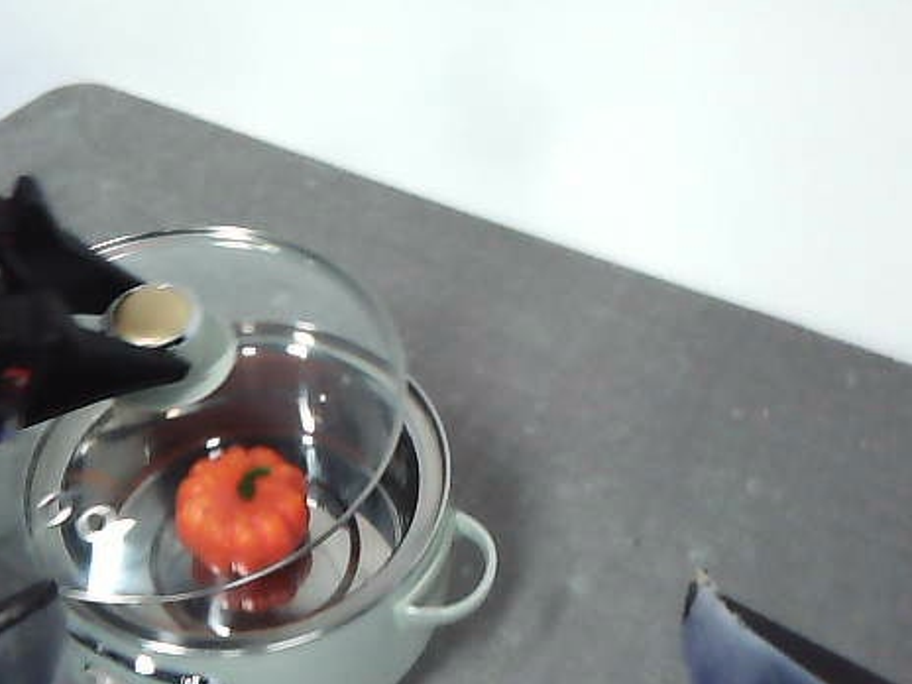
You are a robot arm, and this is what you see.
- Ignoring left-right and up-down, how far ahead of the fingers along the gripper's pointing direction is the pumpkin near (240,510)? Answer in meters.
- About 0.350 meters, forward only.
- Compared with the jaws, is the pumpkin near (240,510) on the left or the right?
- It's left for the pumpkin near (240,510).
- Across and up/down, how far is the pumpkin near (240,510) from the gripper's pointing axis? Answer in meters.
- It's 0.079 meters left and 0.156 meters down.
